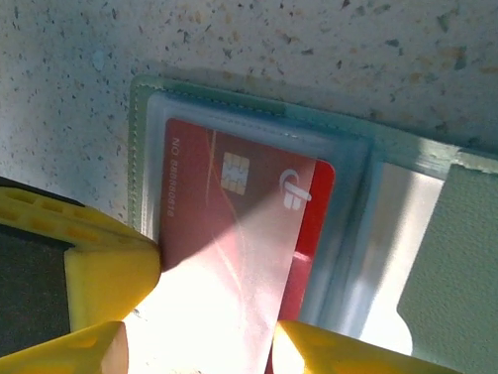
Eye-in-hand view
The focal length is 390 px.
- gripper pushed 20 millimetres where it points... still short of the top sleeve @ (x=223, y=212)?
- yep
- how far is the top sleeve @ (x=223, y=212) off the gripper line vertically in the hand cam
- up 16 millimetres
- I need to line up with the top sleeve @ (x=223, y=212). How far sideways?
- right 7 millimetres
